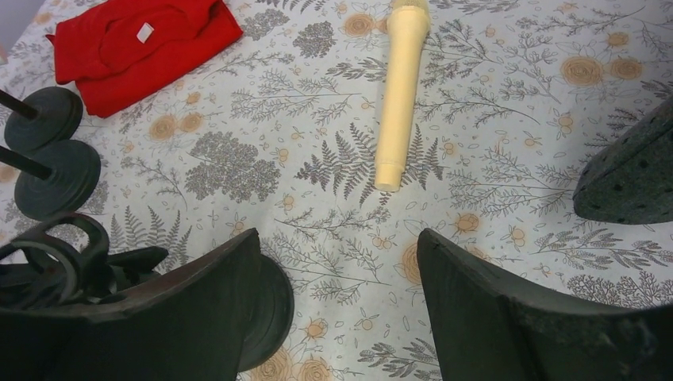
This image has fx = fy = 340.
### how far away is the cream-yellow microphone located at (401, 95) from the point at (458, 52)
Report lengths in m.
Approximately 0.11 meters

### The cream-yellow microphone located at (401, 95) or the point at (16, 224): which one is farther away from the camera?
The point at (16, 224)

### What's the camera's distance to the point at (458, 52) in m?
Approximately 0.40 meters

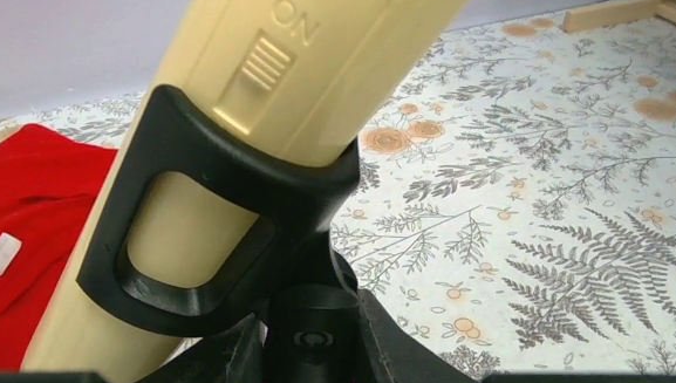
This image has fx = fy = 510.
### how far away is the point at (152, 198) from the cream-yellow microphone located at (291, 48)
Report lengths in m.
Approximately 0.03 meters

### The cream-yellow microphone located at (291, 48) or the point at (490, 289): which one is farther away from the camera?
The point at (490, 289)

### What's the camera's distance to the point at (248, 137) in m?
Approximately 0.07 meters

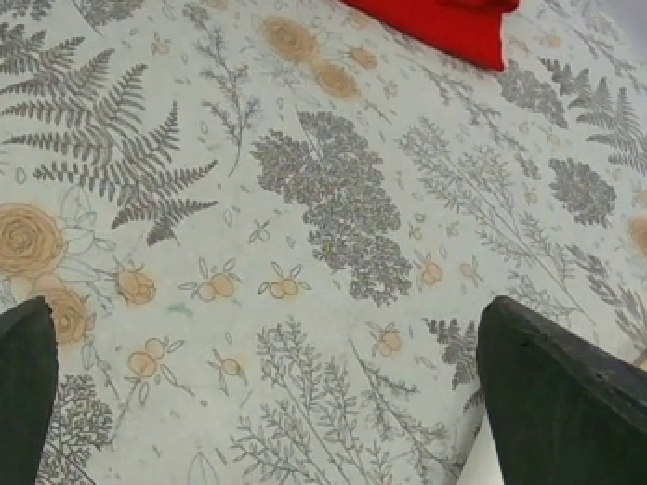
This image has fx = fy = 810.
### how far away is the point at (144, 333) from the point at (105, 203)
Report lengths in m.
Approximately 0.07 meters

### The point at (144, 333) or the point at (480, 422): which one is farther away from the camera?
The point at (480, 422)

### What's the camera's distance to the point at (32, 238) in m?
Approximately 0.36 meters

